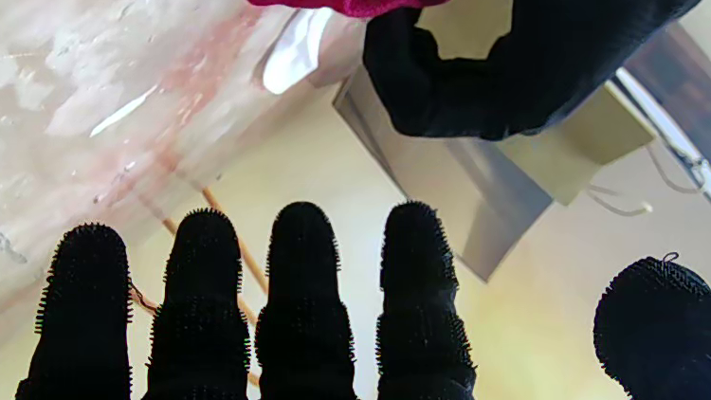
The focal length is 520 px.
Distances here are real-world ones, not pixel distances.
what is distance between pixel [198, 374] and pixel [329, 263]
4.1 cm.

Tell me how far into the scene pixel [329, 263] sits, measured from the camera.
12.3 cm.

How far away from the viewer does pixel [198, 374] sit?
9.2 cm.

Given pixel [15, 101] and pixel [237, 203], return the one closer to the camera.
Pixel [15, 101].

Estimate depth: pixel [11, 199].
25.0 cm.

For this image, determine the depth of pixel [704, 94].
151.2 cm.

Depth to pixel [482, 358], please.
79.1 cm.

